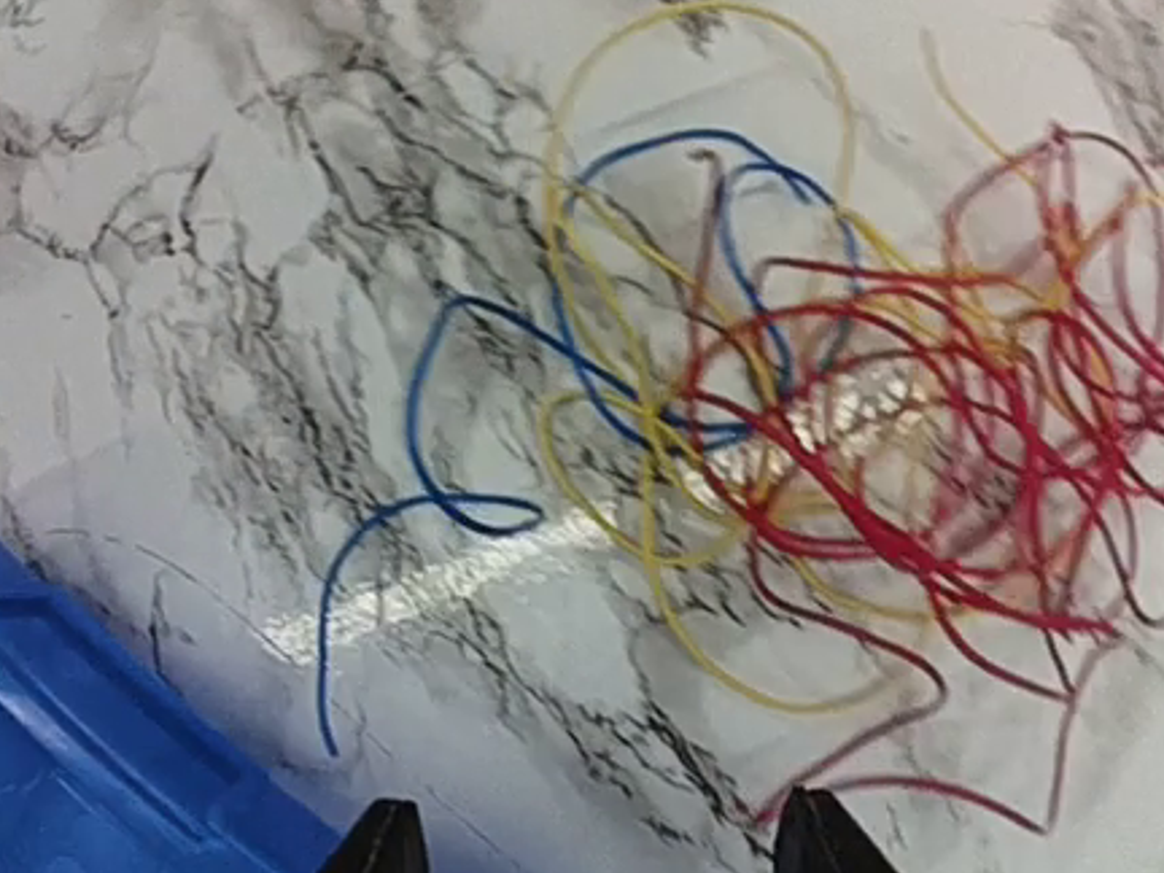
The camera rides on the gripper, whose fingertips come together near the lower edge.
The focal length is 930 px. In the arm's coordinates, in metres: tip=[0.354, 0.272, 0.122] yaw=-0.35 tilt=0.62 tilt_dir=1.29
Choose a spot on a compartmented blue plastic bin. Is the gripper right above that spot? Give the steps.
Compartmented blue plastic bin: at (9, 836)
Going straight down, the gripper lands at: (623, 679)
Gap right in the picture ≈ -0.174 m
Gap up in the picture ≈ -0.058 m
Picture right, in the arm's axes = (cos(yaw), sin(yaw)) = (cos(-0.35), sin(-0.35)) = (0.939, -0.343)
Picture up, in the arm's axes = (-sin(yaw), cos(yaw)) = (0.343, 0.939)
Move = gap right · picture right + gap up · picture up = -0.174 · (0.939, -0.343) + (-0.058) · (0.343, 0.939) = (-0.183, 0.005) m
Goal = tip + move = (0.354, 0.272) + (-0.183, 0.005) = (0.171, 0.277) m
Length of the move = √((-0.183)² + 0.005²) = 0.183 m
Lined up (within 0.02 m)? 0.183 ≥ 0.02, so no
